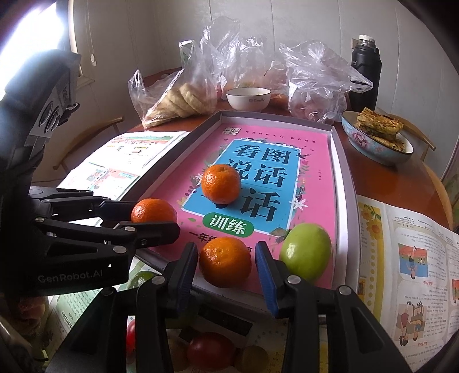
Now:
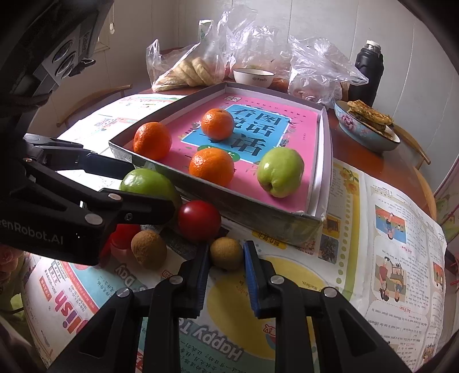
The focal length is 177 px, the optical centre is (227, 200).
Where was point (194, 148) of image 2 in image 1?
[199, 220]
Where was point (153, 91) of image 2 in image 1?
[144, 128]
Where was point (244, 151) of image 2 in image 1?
[257, 217]
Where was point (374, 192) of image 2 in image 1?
[396, 227]
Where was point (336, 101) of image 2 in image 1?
[342, 114]
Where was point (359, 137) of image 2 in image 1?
[372, 155]
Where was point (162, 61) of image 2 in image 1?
[147, 94]
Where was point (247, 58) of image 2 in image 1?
[238, 75]
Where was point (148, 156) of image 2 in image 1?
hidden
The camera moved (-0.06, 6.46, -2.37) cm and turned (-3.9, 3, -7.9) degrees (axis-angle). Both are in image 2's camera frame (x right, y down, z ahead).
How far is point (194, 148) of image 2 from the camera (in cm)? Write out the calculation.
In image 1: (199, 220)
Lens distortion: small
With the camera's turn undone = (199, 220) rotated by (3.9, -3, 7.9) degrees = (188, 203)
Disparity in y = 203 - 148 = 55 px
Pixels from centre = 203 - 200 = 3 px
Depth = (focal length × move down - pixels from centre × move ahead) / disparity = (177 × 6.46 - 3 × (-2.37)) / 55 = (1143.42 - (-7.11)) / 55 = 1150.53 / 55 = 20.9 cm
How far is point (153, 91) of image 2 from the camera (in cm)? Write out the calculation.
In image 1: (144, 128)
Lens distortion: too large to triangulate
Depth ≈ 42.6 cm
